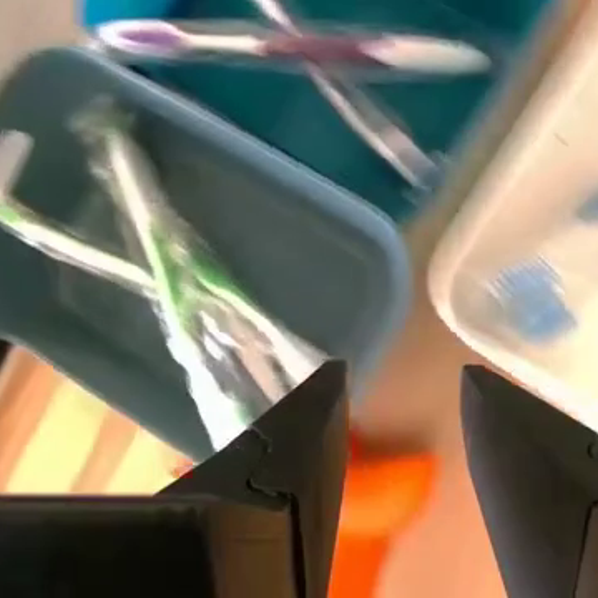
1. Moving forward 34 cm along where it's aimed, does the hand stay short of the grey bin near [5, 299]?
nope
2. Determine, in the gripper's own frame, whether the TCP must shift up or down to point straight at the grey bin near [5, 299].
down
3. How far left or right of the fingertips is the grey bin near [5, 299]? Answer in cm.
left 17.6 cm
